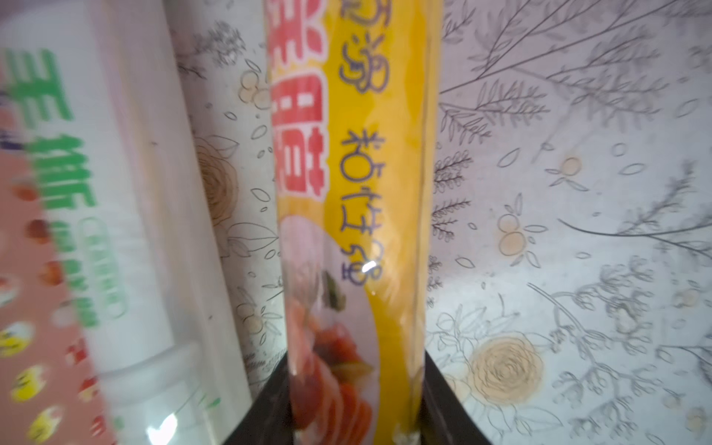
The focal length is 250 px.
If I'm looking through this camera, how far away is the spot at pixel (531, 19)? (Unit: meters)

About 0.110 metres

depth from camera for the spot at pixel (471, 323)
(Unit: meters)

About 0.131 metres

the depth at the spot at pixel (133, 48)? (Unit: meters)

About 0.083 metres

